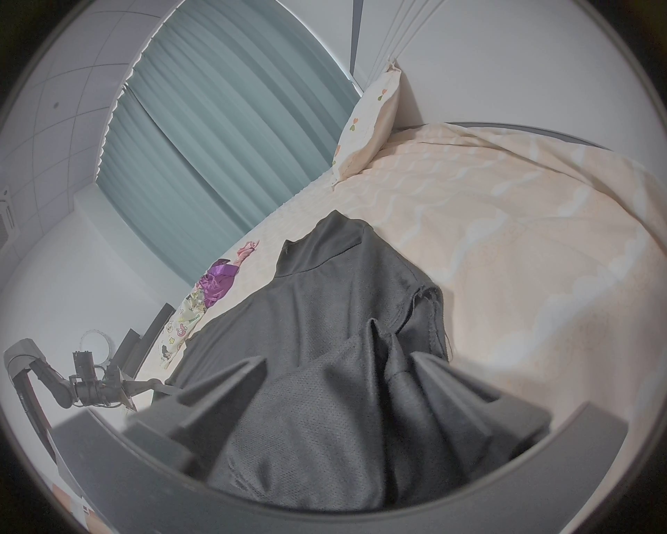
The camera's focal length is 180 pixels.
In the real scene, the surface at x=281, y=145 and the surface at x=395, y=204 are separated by 149.0 centimeters, point to point.
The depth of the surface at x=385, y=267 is 16.4 centimeters.
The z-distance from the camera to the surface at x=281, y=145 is 129.0 centimeters.
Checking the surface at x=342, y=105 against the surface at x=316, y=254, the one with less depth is the surface at x=316, y=254.
